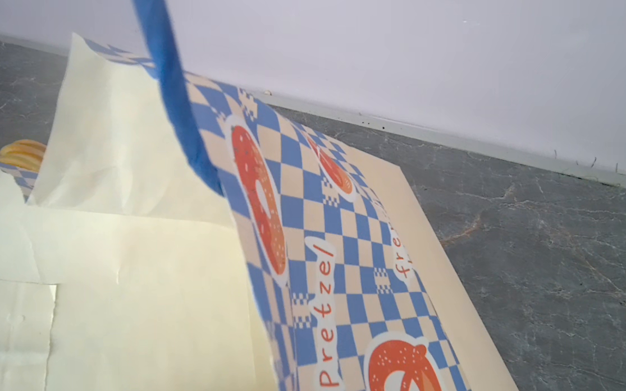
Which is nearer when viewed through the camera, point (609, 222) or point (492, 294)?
point (492, 294)

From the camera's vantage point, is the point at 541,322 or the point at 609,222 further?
the point at 609,222

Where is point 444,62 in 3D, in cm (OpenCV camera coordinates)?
(16.2, -15.3, 49.0)

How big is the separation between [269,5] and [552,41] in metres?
0.33

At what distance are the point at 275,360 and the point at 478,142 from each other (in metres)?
0.53

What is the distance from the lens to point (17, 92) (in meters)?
0.55

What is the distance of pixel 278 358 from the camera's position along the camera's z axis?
0.08m

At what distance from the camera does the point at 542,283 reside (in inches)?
16.54

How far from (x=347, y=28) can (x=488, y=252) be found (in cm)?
30.3

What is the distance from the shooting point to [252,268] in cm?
8.6

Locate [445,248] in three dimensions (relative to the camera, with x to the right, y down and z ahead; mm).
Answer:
(148, 57, 437)

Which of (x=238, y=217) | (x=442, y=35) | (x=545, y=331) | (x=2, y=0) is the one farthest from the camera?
(x=2, y=0)

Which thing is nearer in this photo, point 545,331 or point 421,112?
point 545,331

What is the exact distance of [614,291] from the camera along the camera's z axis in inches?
16.57

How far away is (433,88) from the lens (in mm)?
520

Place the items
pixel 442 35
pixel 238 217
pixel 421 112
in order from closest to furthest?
pixel 238 217
pixel 442 35
pixel 421 112

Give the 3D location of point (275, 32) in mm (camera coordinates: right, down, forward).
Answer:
(-52, -204, 517)

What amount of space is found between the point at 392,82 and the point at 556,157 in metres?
0.25

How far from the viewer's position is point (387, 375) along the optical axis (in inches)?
5.43

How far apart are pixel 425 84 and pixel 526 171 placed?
6.54 inches

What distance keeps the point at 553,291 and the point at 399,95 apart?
0.950ft

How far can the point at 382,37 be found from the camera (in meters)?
0.49

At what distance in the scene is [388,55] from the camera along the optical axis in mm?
501
